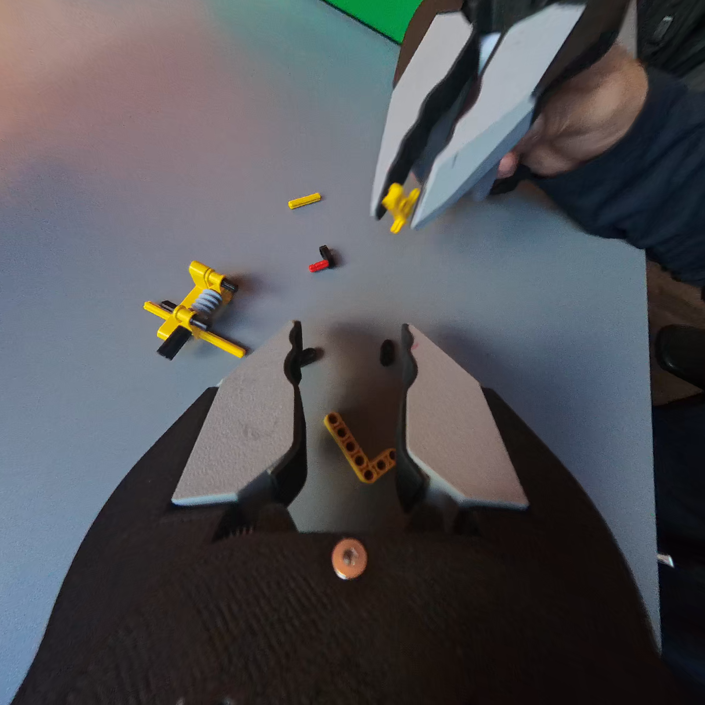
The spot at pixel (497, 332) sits 20.2 centimetres from the camera.
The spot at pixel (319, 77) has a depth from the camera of 25.5 centimetres.
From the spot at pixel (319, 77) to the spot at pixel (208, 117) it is 11.1 centimetres.
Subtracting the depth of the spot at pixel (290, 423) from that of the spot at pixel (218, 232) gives 10.0 centimetres.
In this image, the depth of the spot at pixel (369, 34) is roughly 29.6 centimetres.
